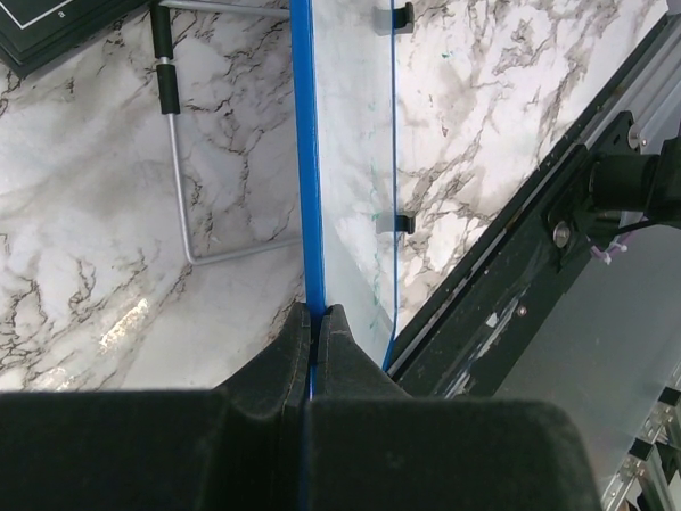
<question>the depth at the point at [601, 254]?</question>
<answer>About 0.550 m from the camera.</answer>
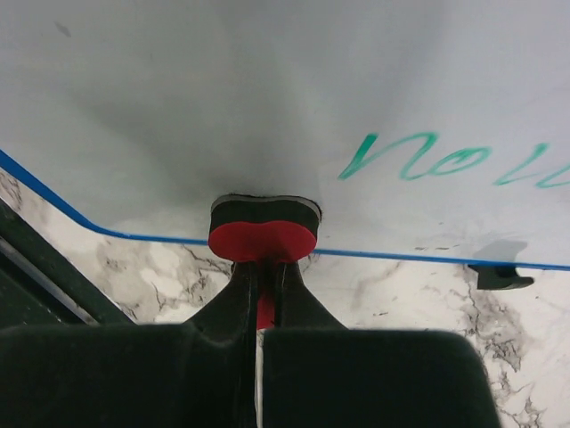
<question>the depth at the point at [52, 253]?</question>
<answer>About 0.198 m from the camera.</answer>
